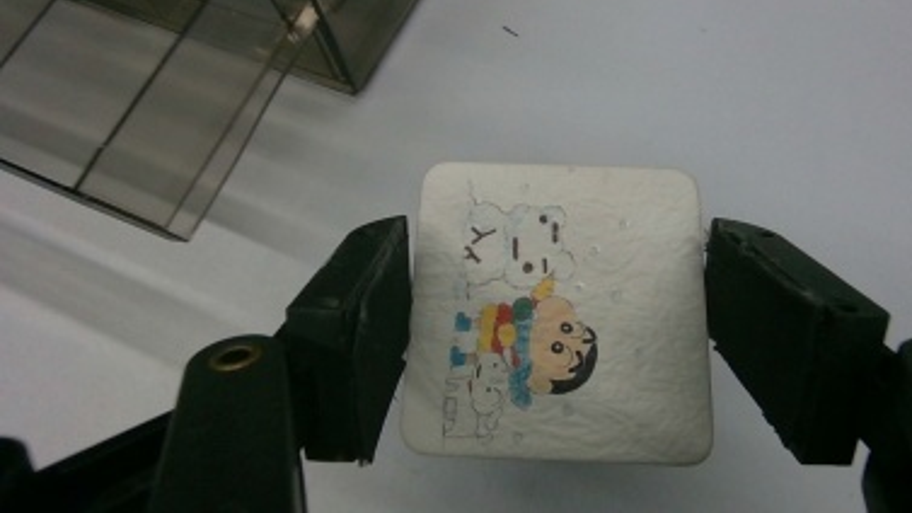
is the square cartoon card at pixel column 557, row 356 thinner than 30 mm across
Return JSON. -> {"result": false}
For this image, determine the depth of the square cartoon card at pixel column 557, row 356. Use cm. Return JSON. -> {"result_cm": 8.5}
